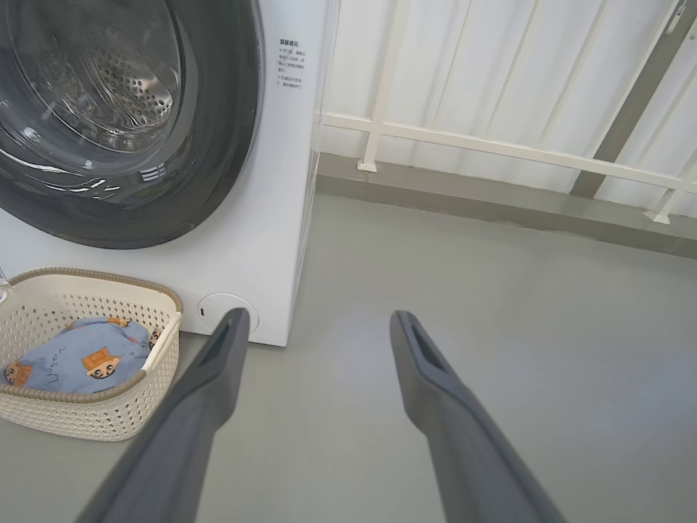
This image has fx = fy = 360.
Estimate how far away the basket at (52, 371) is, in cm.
53.2
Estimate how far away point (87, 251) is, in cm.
55.3
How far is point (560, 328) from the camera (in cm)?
79.2
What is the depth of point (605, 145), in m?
1.193
